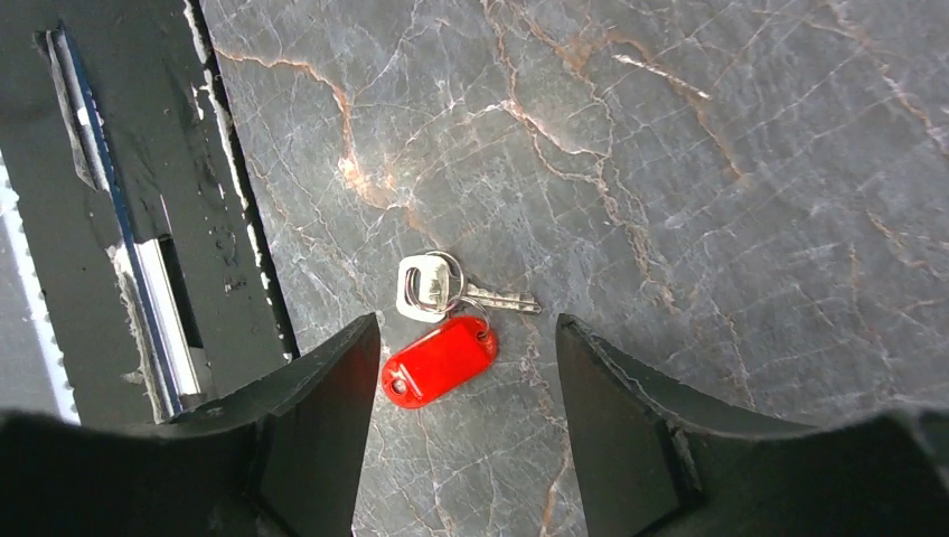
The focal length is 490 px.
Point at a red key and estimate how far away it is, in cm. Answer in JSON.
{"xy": [433, 366], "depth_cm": 17.4}
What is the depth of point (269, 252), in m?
0.197
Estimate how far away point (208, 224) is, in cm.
20.2
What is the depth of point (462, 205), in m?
0.176
